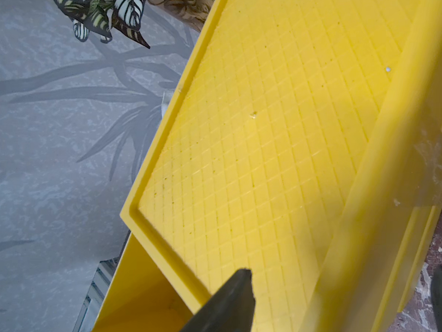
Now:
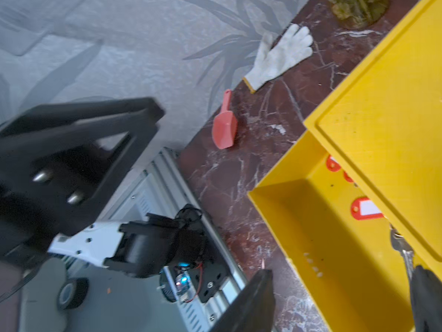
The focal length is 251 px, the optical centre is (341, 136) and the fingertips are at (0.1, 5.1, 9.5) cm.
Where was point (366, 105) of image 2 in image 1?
[181, 158]
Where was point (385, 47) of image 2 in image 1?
[190, 70]
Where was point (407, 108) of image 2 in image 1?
[221, 143]
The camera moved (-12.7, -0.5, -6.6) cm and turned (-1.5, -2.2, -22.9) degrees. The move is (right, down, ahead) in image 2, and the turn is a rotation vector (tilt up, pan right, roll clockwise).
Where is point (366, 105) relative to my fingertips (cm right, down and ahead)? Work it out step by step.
Same point in image 1: (181, 158)
Lens distortion: small
Corrected for the turn = (181, 158) rotated by (1.5, 2.2, 22.9) degrees = (199, 90)
Disparity in x = 199 − 366 = -167 px
Pixels from centre = 199 − 341 = -142 px
Depth = (focal length × move right − pixels from centre × move ahead) ÷ disparity = (251 × (-12.7) − (-142) × (-6.6)) ÷ (-167) = (-3187.7 − 937.2) ÷ (-167) = -4124.9 ÷ (-167) = 24.7 cm
Right of the camera ≈ 2.4 cm
Down from the camera ≈ -2.8 cm
From the fingertips = (right, down, depth) − fingertips = (2.4, -2.8, 24.7) − (0.1, 5.1, 9.5) = (2.3, -7.9, 15.2) cm
Would closing now pinch that exact spot? no
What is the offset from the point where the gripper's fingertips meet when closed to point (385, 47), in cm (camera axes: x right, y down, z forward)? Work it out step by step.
Same point in image 1: (190, 70)
Lens distortion: small
Corrected for the turn = (190, 70) rotated by (1.5, 2.2, 22.9) degrees = (239, 13)
Disparity in x = 239 − 385 = -146 px
Pixels from centre = 239 − 341 = -102 px
Depth = (focal length × move right − pixels from centre × move ahead) ÷ disparity = (251 × (-12.7) − (-102) × (-6.6)) ÷ (-146) = (-3187.7 − 673.2) ÷ (-146) = -3860.9 ÷ (-146) = 26.4 cm
Right of the camera ≈ 4.6 cm
Down from the camera ≈ -8.8 cm
From the fingertips = (right, down, depth) − fingertips = (4.6, -8.8, 26.4) − (0.1, 5.1, 9.5) = (4.5, -13.9, 16.9) cm
Would closing now pinch that exact spot? no
